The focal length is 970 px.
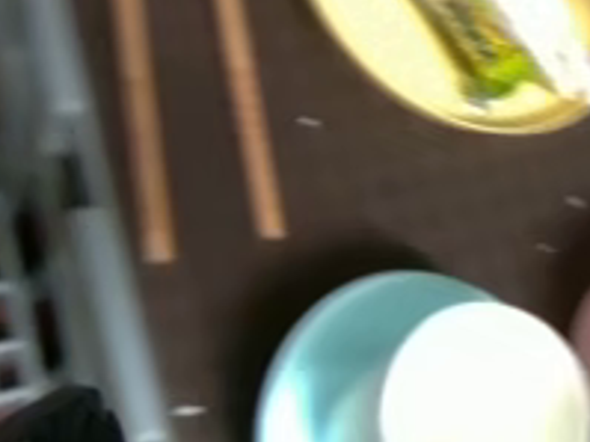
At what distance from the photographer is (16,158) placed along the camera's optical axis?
0.341 m

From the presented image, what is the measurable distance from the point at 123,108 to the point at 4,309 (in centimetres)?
8.9

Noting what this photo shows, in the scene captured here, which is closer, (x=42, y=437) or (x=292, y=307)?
(x=42, y=437)

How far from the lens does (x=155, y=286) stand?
0.386m

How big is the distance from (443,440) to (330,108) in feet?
0.566

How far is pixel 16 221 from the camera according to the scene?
35.7cm

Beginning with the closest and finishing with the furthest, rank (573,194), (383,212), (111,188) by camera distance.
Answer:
(111,188)
(383,212)
(573,194)

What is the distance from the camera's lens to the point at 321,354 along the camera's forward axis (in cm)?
35.5

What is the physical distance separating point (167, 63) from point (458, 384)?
18.3 cm

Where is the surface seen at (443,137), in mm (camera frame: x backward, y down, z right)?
(-449, -38, 68)

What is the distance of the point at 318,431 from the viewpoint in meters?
0.363

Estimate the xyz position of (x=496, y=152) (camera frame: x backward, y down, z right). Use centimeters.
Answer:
(-45.6, -3.2, 9.5)

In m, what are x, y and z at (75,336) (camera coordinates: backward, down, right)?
(-0.306, 0.032, -0.059)

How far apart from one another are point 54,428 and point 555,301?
0.375 m

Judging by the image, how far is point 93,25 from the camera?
1.338 ft

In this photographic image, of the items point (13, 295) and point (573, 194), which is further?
point (573, 194)

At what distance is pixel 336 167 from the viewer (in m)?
0.426

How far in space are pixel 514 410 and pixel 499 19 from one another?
20.9 cm

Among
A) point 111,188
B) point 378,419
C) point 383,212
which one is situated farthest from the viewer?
point 383,212

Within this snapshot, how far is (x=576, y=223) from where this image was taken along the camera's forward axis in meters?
0.459

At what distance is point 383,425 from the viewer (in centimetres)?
31.0

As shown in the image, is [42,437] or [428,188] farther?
[428,188]

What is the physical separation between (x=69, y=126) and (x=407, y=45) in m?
0.204
